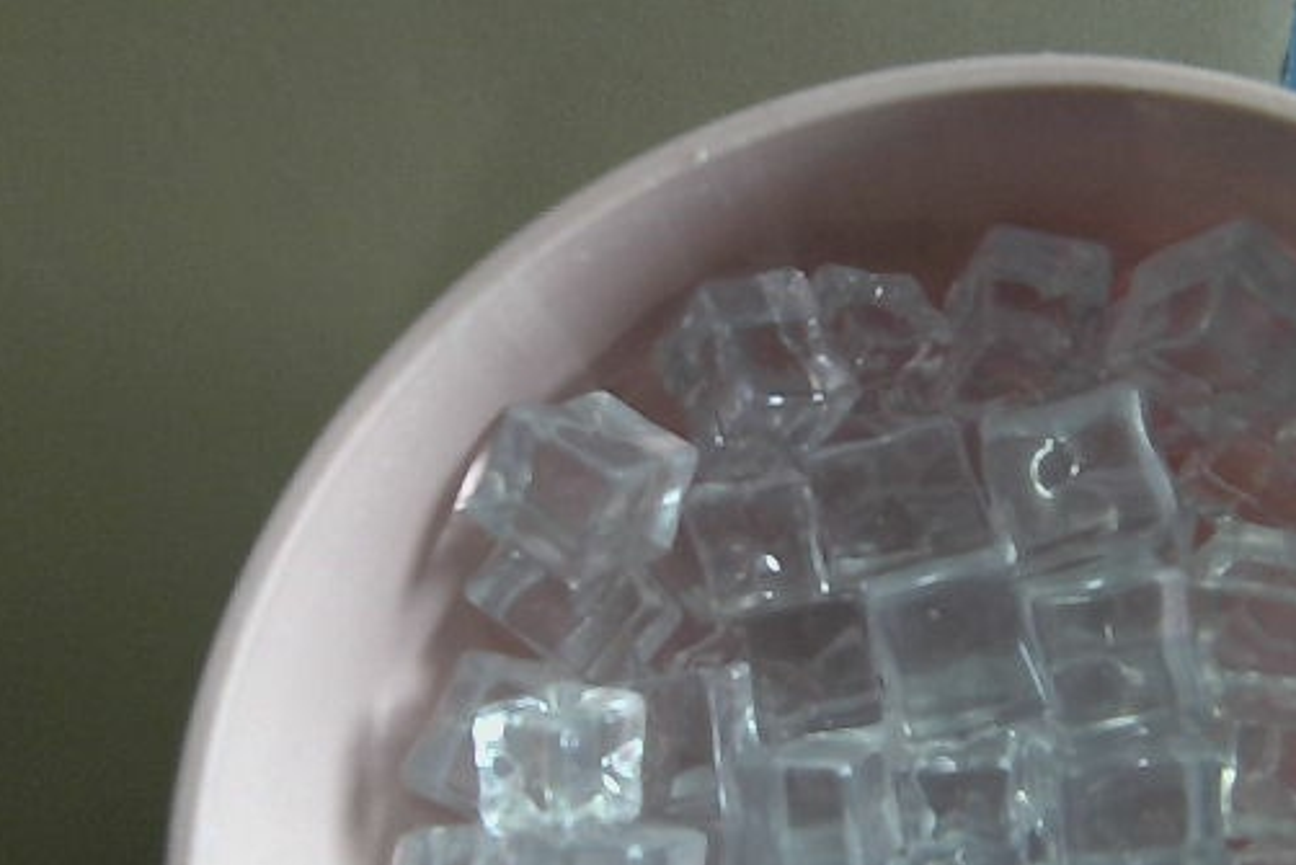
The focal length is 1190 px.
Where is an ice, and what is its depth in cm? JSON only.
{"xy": [574, 481], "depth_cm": 17.0}
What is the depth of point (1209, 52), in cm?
23.5
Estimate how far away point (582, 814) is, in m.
0.172
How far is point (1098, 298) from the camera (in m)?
0.180
